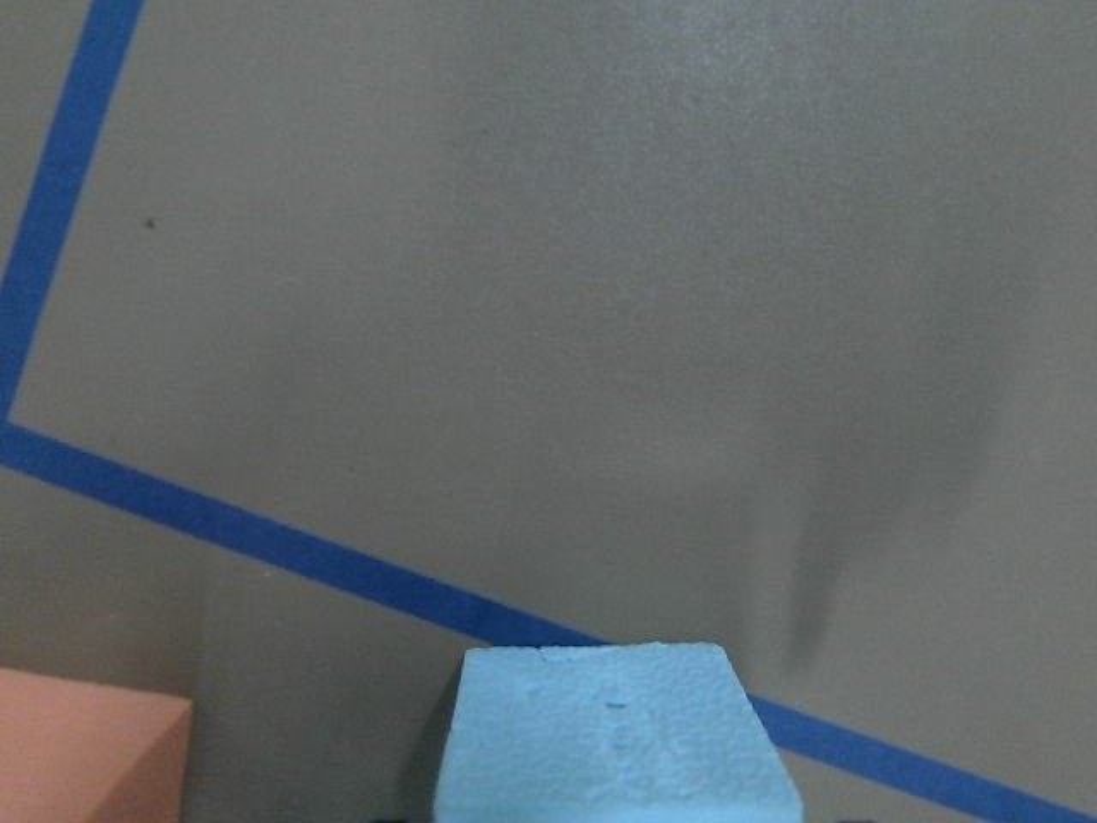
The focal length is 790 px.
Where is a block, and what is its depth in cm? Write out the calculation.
Position in the image: (645, 732)
Opposite edges: (449, 732), (765, 732)
Apparent size = 765 - 449 = 316 px
True size ≈ 5.6 cm
Distance from the camera = focal length · true size / apparent size = 790 · 5.6 / 316 = 14.0 cm
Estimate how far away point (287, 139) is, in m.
0.17
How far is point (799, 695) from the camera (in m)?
0.18
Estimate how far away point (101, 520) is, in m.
0.18
